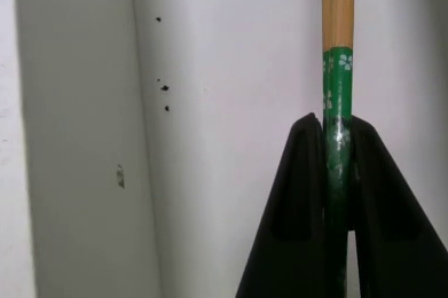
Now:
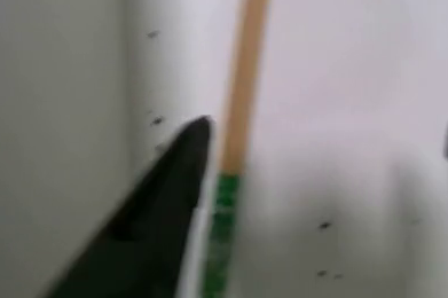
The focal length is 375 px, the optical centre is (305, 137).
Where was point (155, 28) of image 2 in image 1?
[160, 14]
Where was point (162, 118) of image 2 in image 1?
[169, 86]
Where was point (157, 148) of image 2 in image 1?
[166, 109]
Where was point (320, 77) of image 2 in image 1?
[297, 46]
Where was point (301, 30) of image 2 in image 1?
[280, 9]
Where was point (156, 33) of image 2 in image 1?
[162, 16]
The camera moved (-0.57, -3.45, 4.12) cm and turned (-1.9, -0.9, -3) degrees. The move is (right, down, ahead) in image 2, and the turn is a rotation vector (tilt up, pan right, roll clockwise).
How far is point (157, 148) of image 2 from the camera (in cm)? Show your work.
In image 1: (166, 109)
Lens distortion: small
Corrected for the turn = (166, 109) rotated by (1.9, 0.9, 3) degrees = (174, 90)
Disparity in y = 90 - 148 = -58 px
Pixels from centre = 90 - 137 = -47 px
Depth = (focal length * move down - pixels from centre * move ahead) / disparity = (375 * (-3.45) - (-47) * 4.12) / (-58) = (-1293.75 - (-193.64)) / (-58) = -1100.11 / (-58) = 19.0 cm
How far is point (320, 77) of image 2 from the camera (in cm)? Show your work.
In image 1: (297, 46)
Lens distortion: small
Corrected for the turn = (297, 46) rotated by (1.9, 0.9, 3) degrees = (308, 33)
Disparity in y = 33 - 77 = -44 px
Pixels from centre = 33 - 137 = -104 px
Depth = (focal length * move down - pixels from centre * move ahead) / disparity = (375 * (-3.45) - (-104) * 4.12) / (-44) = (-1293.75 - (-428.48)) / (-44) = -865.27 / (-44) = 19.7 cm
